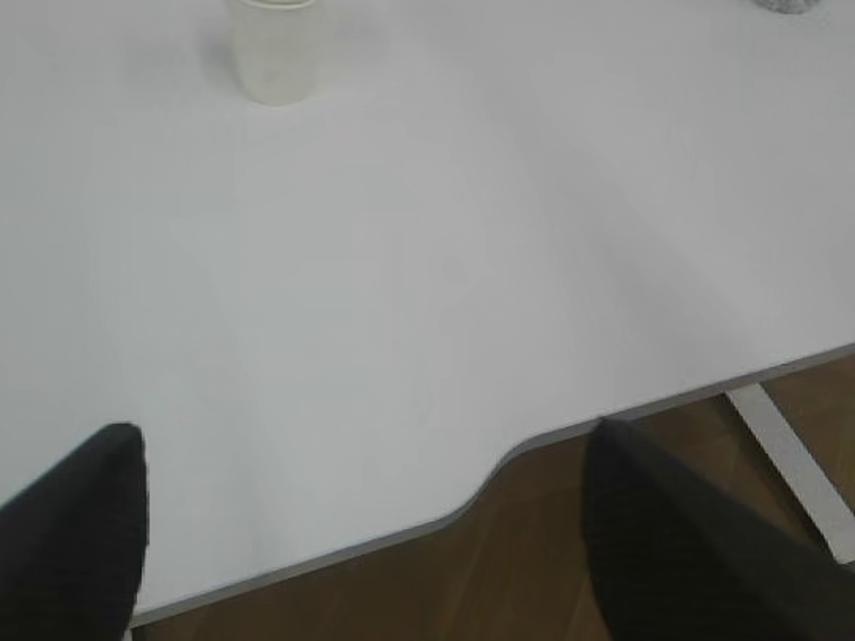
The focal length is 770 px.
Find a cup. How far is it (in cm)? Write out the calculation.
Pixel: (274, 18)
Edges: (229, 18), (320, 18)
Span in pixels = 320 − 229 = 91 px
Physical span ≈ 5.7 cm
Depth = focal length × physical span / span in pixels = 770 × 5.7 / 91 = 48.2 cm
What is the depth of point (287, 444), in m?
0.377
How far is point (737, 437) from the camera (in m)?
1.226
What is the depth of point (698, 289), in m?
0.447
